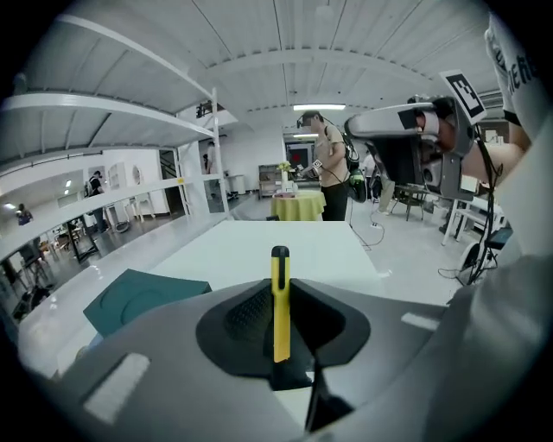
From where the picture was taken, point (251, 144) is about 14.1 ft away.
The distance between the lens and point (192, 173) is 4.5 ft.
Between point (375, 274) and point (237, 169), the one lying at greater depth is point (237, 169).
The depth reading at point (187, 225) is 3.5 ft.
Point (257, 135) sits 13.7 ft from the camera.
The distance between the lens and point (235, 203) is 11.6 ft.
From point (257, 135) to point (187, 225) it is 14.2 ft.
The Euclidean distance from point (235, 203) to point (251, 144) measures 7.8 ft.
